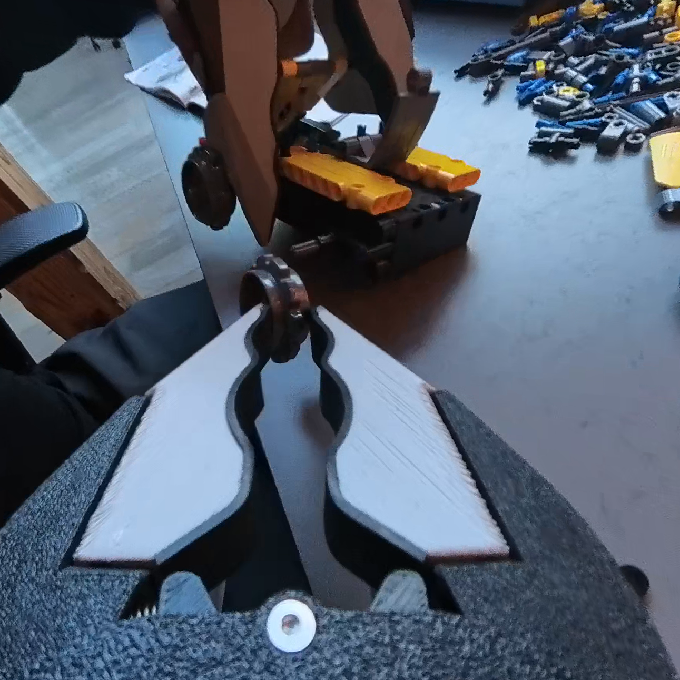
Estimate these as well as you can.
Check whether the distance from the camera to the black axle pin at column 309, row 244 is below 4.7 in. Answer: no
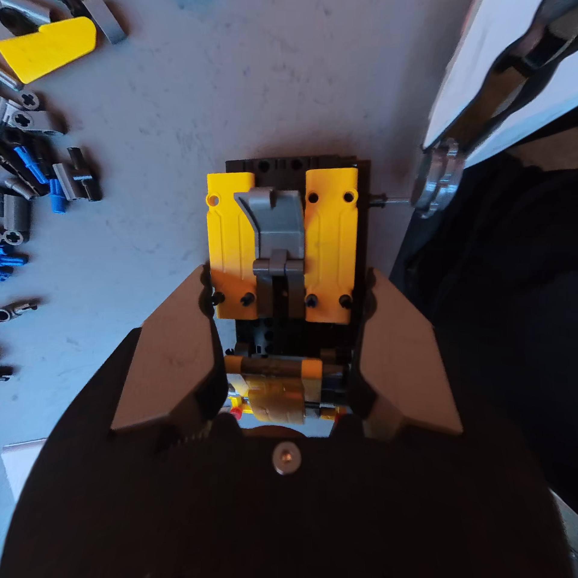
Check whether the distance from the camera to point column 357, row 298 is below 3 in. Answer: no
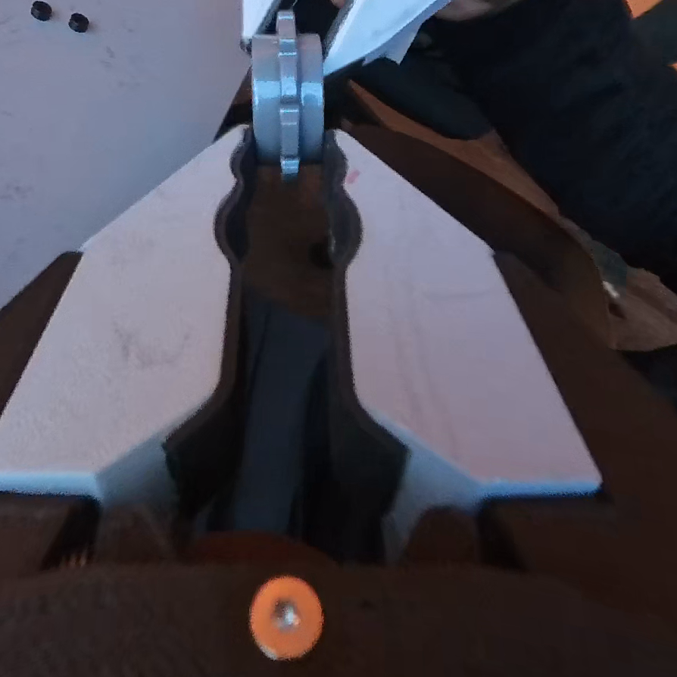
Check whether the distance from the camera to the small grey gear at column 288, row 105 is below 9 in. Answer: yes
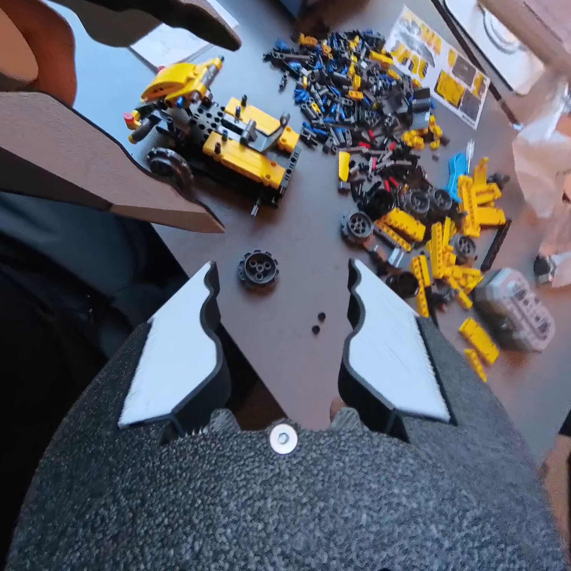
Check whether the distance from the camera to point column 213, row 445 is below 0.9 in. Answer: no
